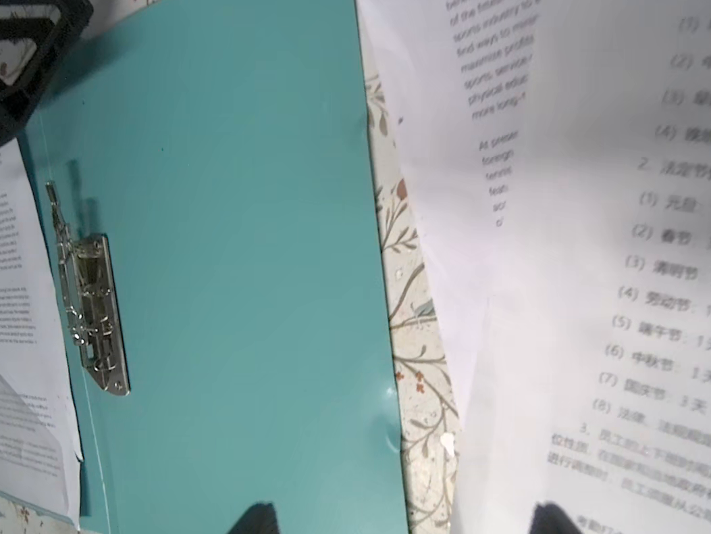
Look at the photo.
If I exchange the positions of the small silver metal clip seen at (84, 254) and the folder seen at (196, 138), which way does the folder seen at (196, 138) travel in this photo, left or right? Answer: Left
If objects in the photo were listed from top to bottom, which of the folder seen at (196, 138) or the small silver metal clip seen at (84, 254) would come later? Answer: The small silver metal clip
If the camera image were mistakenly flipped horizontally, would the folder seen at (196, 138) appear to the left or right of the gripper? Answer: Right
